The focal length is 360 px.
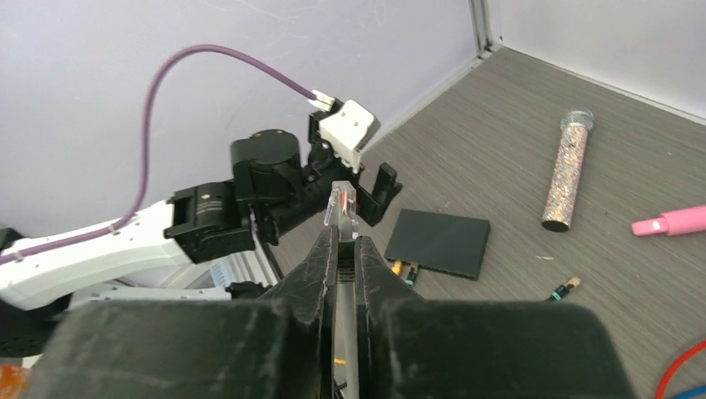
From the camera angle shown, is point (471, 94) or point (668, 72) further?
point (471, 94)

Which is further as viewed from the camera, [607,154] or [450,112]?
[450,112]

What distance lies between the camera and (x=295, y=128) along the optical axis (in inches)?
30.44

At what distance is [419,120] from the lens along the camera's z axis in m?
0.812

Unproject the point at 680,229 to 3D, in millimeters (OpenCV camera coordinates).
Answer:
(436, 39, 477)

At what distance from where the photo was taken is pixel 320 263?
0.353 feet

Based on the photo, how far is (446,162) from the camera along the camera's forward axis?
71.9 cm

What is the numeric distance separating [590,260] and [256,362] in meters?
0.602

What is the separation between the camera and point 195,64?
0.607 m

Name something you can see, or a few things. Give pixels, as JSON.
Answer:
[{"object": "clear network plug", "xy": [342, 202]}]

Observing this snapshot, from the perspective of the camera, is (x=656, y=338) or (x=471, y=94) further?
(x=471, y=94)

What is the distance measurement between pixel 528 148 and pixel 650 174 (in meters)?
0.185

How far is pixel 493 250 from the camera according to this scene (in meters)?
0.582

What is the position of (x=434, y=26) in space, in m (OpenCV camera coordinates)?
(0.176, -0.389, 0.797)

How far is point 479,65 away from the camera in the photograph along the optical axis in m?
0.833

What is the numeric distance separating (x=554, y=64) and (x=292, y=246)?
0.669 metres

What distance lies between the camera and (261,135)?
36.3 cm

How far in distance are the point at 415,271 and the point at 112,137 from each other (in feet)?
1.845
